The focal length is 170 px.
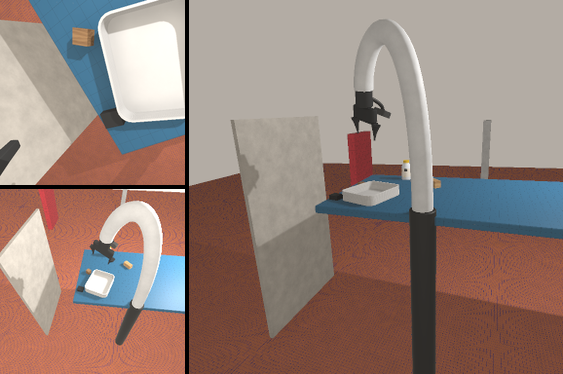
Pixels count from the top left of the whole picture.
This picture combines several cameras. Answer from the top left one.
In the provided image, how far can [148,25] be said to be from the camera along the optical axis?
0.284m

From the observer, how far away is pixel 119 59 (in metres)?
0.326

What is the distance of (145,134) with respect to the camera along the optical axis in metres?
0.357

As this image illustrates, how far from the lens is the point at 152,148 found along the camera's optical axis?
116.9cm

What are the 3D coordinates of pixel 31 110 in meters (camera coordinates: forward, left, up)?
(0.689, 0.222, -0.069)

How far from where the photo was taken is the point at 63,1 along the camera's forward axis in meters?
0.342

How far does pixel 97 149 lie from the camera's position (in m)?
1.379

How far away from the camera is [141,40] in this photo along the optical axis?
0.297 metres

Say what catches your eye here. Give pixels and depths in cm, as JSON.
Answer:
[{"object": "block", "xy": [111, 118], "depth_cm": 35.5}, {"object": "cube", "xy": [83, 36], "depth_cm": 31.4}, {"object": "tray", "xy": [159, 57], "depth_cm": 29.2}]

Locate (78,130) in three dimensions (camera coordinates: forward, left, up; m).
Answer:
(0.837, 0.058, -0.184)

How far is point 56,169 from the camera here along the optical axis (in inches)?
65.27
